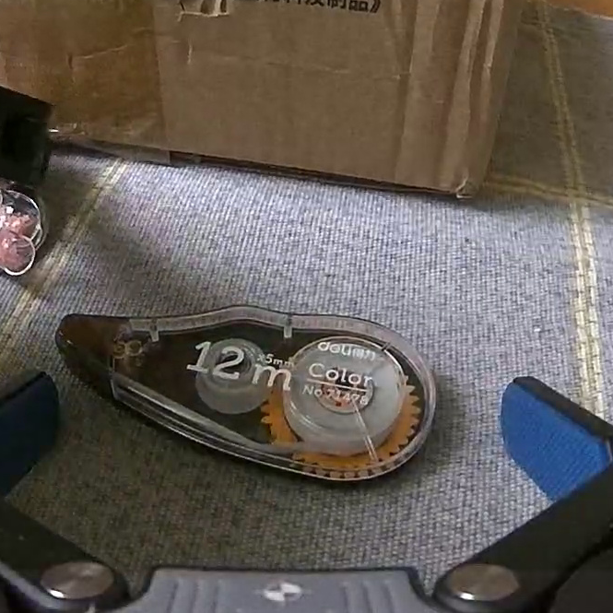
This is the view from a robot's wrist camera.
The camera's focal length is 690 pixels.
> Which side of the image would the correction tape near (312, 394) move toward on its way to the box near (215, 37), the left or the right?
left
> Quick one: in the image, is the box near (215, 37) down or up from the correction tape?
up
